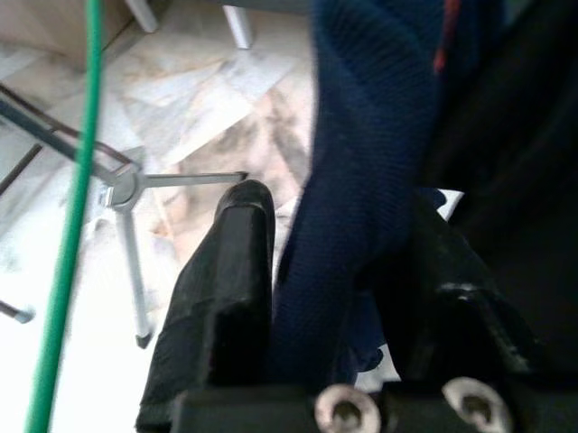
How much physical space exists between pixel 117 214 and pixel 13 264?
572 millimetres

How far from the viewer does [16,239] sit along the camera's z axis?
3.324 feet

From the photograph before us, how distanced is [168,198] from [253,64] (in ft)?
1.675

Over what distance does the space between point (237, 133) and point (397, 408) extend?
1.028m

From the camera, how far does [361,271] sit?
6.2cm

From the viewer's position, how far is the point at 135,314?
77.3cm

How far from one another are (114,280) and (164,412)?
0.950 m

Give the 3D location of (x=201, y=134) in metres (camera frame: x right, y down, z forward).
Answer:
(-0.259, -0.219, 1.064)

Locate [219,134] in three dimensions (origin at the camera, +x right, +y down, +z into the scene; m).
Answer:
(-0.207, -0.217, 1.053)

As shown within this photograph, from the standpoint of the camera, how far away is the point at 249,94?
1.104 m

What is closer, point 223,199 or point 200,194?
point 223,199

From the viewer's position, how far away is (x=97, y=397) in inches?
30.90

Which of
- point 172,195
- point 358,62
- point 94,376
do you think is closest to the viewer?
point 358,62

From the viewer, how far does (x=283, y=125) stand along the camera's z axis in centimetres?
102.8

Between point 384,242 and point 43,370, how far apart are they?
10.5 centimetres

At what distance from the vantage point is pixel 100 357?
0.823 meters

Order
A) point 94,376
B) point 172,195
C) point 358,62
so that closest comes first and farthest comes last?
point 358,62
point 94,376
point 172,195

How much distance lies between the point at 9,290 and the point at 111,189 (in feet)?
1.978

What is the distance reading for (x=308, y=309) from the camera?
0.198ft

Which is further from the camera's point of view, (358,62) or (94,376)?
(94,376)

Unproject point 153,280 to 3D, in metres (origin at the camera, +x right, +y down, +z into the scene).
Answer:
(-0.333, 0.174, 0.885)

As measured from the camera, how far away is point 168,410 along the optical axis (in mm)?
62

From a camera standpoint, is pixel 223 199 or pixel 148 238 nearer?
pixel 223 199
